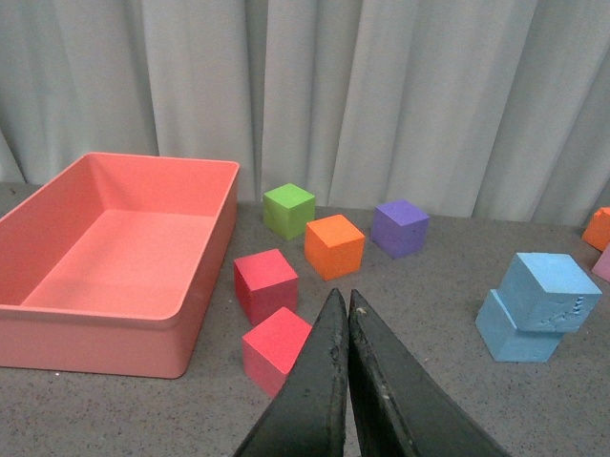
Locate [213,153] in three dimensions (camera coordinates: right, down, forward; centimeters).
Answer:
(-15.8, -13.0, 65.7)

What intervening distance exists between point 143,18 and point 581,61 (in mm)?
635

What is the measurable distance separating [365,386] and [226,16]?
58.3 centimetres

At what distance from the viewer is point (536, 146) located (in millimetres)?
624

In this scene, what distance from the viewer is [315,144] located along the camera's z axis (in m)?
0.657

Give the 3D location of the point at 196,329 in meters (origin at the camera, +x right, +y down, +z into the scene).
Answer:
(-0.119, 0.111, 0.415)

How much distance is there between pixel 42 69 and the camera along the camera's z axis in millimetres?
614

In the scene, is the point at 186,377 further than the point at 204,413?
Yes

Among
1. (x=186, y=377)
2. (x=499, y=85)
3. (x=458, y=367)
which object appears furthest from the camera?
(x=499, y=85)

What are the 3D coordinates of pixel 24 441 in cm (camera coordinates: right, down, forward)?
(-24.6, 18.6, 32.7)

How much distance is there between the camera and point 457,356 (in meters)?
0.435

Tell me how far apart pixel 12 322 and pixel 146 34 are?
0.438 meters

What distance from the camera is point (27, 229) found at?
46.0 centimetres

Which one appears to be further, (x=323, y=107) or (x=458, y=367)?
(x=323, y=107)

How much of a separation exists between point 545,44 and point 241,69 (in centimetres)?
45.0

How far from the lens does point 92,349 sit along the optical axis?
355 millimetres

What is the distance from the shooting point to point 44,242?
493 millimetres

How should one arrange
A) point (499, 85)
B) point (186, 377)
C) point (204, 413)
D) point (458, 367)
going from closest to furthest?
point (204, 413), point (186, 377), point (458, 367), point (499, 85)

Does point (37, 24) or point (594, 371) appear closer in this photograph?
point (594, 371)

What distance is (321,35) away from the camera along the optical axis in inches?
22.22

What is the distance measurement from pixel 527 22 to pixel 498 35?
0.042 meters

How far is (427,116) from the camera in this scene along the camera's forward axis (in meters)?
0.611

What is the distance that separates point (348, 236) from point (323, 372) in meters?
0.453
